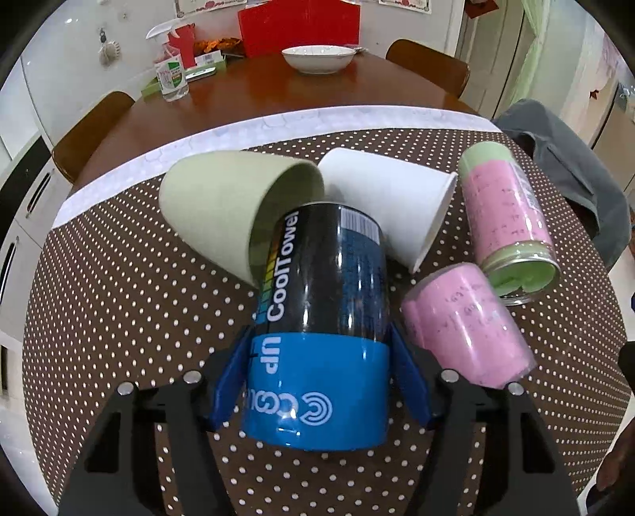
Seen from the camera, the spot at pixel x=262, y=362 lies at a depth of 9.0 centimeters.
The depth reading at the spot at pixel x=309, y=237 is 11.0 centimeters.
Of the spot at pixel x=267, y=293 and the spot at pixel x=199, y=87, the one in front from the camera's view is the spot at pixel x=267, y=293.
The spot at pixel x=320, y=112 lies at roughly 30.2 centimeters from the camera.
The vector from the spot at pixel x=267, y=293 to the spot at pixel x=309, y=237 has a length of 3.2 centimeters.
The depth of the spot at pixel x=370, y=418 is 8.1 centimeters.
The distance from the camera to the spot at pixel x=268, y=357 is 8.9 centimeters.
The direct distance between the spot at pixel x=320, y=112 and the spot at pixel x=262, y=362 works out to 33.6 centimeters.
